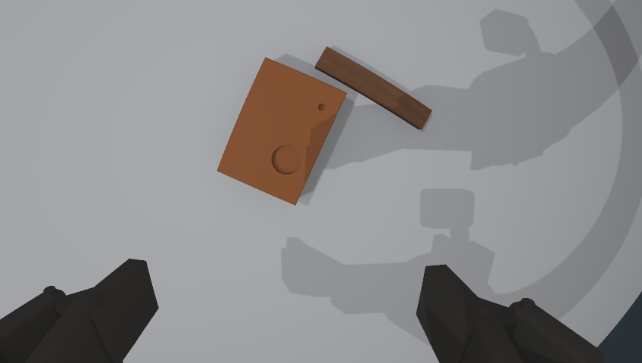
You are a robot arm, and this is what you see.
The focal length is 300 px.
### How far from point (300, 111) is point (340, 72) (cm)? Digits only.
4

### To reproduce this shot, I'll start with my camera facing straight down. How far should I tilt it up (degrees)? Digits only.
11

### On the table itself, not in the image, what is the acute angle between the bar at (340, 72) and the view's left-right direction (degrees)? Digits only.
29

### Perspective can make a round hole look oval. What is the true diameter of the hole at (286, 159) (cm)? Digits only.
2

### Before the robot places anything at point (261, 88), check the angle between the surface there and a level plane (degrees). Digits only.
0

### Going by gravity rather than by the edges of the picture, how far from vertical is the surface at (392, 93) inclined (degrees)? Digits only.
90

